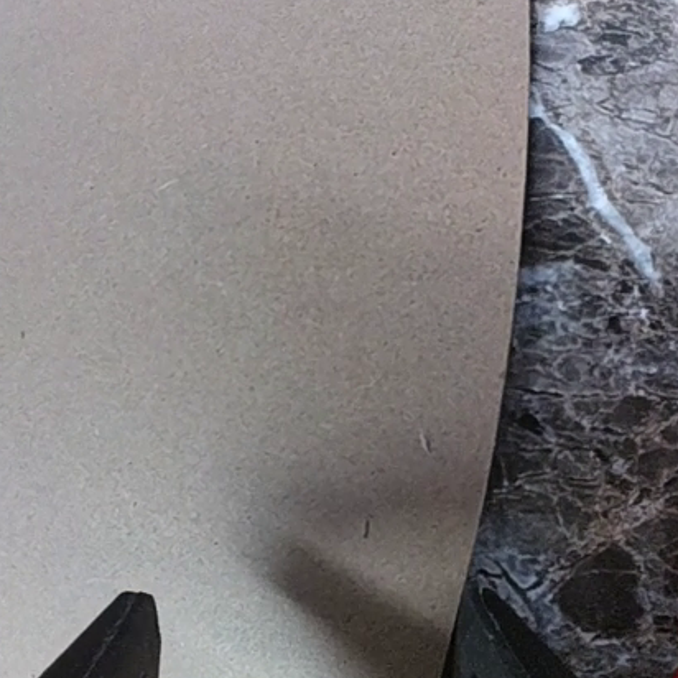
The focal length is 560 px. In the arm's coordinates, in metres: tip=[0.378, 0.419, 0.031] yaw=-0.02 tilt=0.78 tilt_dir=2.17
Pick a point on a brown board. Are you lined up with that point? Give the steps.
Brown board: at (180, 313)
Where the gripper would land if it went straight down: (336, 603)
Offset right in the picture ≈ -0.040 m
Offset up in the picture ≈ 0.063 m
Picture right, in the arm's axes = (cos(yaw), sin(yaw)) = (cos(-0.02), sin(-0.02)) = (1.000, -0.020)
Picture up, in the arm's axes = (-sin(yaw), cos(yaw)) = (0.020, 1.000)
Move = offset right × picture right + offset up × picture up = -0.040 × (1.000, -0.020) + 0.063 × (0.020, 1.000) = (-0.039, 0.064) m
New position = tip + move = (0.378, 0.419) + (-0.039, 0.064) = (0.339, 0.483) m
Distance to move = √((-0.039)² + 0.064²) = 0.075 m
Lined up (within 0.02 m)? 0.075 ≥ 0.02, so no
